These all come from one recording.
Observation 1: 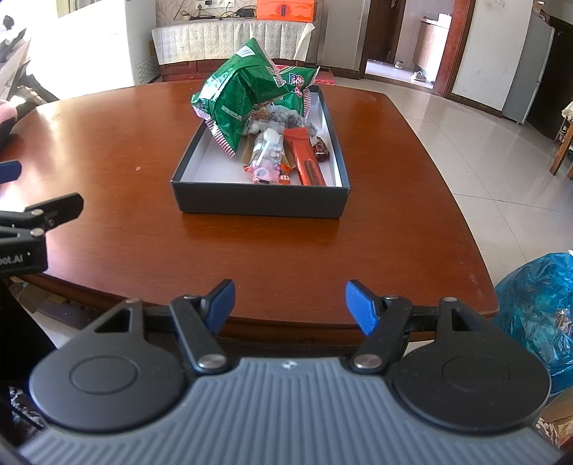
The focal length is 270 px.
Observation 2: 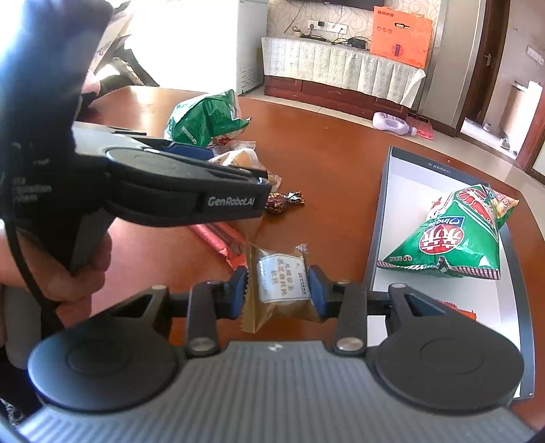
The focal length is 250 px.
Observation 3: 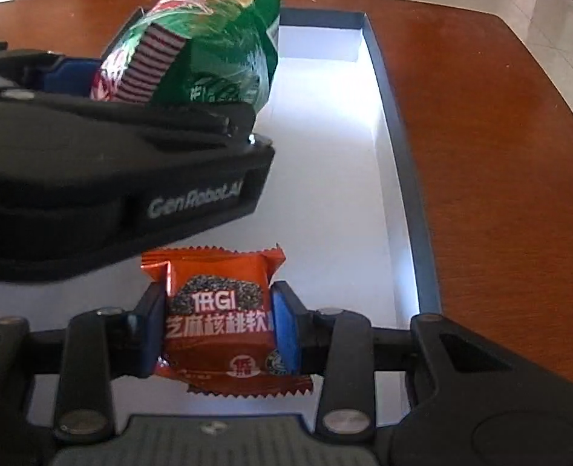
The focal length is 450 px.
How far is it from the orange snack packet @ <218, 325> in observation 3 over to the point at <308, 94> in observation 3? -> 0.198 m
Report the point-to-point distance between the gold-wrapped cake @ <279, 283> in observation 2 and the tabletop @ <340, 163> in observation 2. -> 0.266 m
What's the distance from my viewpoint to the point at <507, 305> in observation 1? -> 0.538 m
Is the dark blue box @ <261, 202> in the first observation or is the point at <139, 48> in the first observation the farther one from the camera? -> The point at <139, 48> in the first observation
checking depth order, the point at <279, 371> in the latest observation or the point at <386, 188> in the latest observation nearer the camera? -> The point at <279, 371> in the latest observation
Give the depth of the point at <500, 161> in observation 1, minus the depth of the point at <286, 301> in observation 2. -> 1.332 m
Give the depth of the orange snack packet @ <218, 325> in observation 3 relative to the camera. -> 0.111 m
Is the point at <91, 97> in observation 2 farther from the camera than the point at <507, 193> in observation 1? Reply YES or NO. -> NO
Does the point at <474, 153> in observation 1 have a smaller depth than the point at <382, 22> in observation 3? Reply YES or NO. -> NO
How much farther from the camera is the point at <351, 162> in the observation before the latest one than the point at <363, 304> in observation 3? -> 0.168 m
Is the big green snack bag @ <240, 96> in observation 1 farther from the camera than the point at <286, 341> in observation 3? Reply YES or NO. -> YES
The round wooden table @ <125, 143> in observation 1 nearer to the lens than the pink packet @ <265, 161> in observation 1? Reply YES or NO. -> NO
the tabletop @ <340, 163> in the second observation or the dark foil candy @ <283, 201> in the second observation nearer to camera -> The dark foil candy
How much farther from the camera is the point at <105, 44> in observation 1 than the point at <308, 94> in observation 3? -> 1.001 m
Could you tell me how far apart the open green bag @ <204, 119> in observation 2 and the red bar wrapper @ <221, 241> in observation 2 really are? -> 0.166 m
